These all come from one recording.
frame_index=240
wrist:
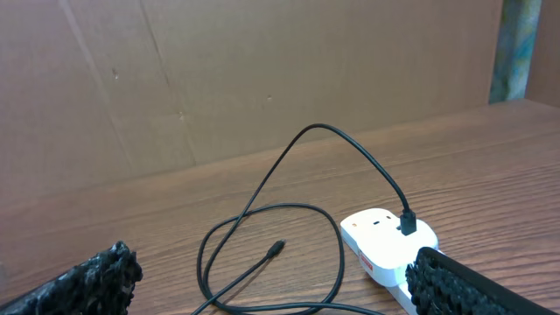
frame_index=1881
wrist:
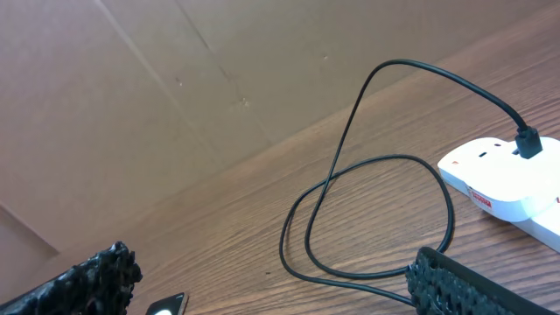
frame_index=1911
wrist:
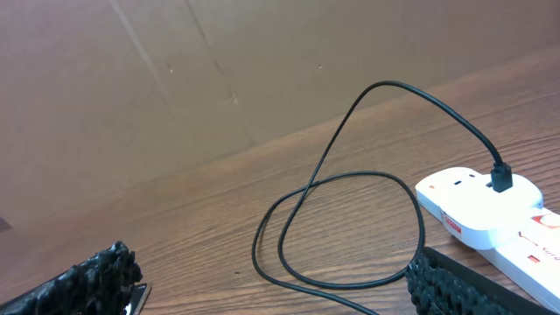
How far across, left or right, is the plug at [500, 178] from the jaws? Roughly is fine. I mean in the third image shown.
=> right: 7 inches
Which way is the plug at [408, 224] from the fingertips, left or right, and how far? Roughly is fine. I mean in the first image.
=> right: 5 inches
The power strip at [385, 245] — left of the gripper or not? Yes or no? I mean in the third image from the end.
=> no
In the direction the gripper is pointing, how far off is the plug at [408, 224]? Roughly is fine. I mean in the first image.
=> 5 inches
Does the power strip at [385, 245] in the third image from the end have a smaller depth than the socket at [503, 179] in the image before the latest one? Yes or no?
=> no
